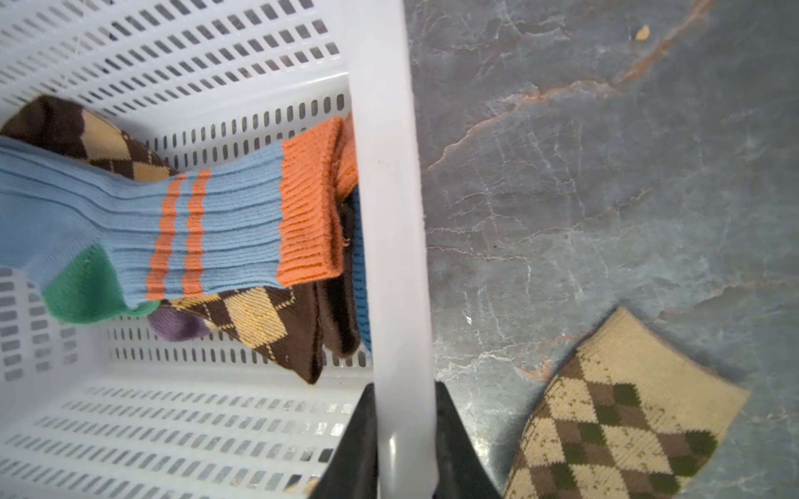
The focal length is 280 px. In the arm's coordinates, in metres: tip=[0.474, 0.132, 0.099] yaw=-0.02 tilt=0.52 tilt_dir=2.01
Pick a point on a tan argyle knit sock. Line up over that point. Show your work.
Tan argyle knit sock: at (633, 414)
Spot straight below the gripper: (403, 402)
Offset right in the picture ~ 0.108 m
Offset up in the picture ~ -0.036 m
Picture right, in the arm's axes = (cos(yaw), sin(yaw)) = (cos(-0.02), sin(-0.02)) = (1.000, -0.020)
Picture up, in the arm's axes = (-sin(yaw), cos(yaw)) = (0.020, 1.000)
Move = offset right * picture right + offset up * picture up = 0.108 * (1.000, -0.020) + (-0.036) * (0.020, 1.000) = (0.107, -0.038) m
Target = tip + move = (0.474, 0.132) + (0.107, -0.038) = (0.581, 0.094) m
Distance to move = sqrt(0.107**2 + (-0.038)**2) = 0.114 m
Lined up before the move (within 0.02 m)? 0.114 >= 0.02, so no
